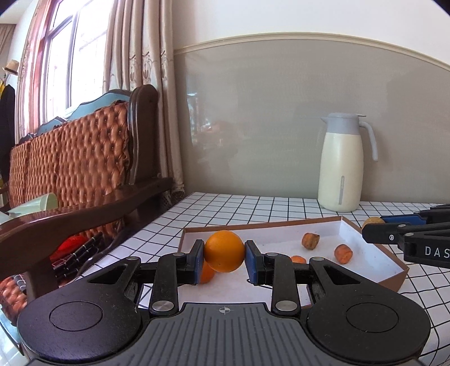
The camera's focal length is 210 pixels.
<question>If a tool must reach the orange at (224, 253) from the side not facing the cream thermos jug at (342, 158), is that left or right, from the camera's view?</question>
<answer>Left.</answer>
<question>Someone ordered these by distance from the lens, farthest first: the orange at (224, 253), then the cream thermos jug at (342, 158). Is that wrong or correct?</question>
<answer>Wrong.</answer>
<question>In a horizontally flipped copy of this image, which side of the orange at (224, 253) would the cream thermos jug at (342, 158) be on, left or right?</question>
<answer>Left.</answer>
<question>Sweeping upward from the bottom border of the picture, would the orange at (224, 253) be reached before the cream thermos jug at (342, 158)?</question>
<answer>Yes.</answer>
<question>Turned upside down by a half turn, would the image show the shallow cardboard tray at (372, 261) in its left half?</question>
<answer>Yes.</answer>
<question>With image rows numbered from the top starting at zero, is the row number of the cream thermos jug at (342, 158) smaller than that of the orange at (224, 253)?</question>
<answer>Yes.</answer>
